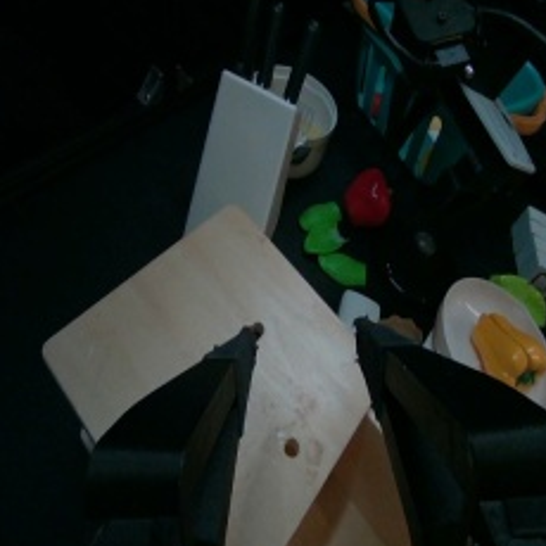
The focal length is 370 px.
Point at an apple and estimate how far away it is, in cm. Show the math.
Location: (371, 198)
Opposite edges: (345, 197), (390, 197)
Span in the image = 390 − 345 = 45 px
Real span ≈ 5.1 cm
Distance from the camera = focal length × real span / span in the image = 370 × 5.1 / 45 = 41.9 cm
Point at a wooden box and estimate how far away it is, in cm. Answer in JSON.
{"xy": [352, 516], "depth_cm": 27.7}
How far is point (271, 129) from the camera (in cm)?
32.1
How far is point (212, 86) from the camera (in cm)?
53.0
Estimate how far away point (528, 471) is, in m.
0.070
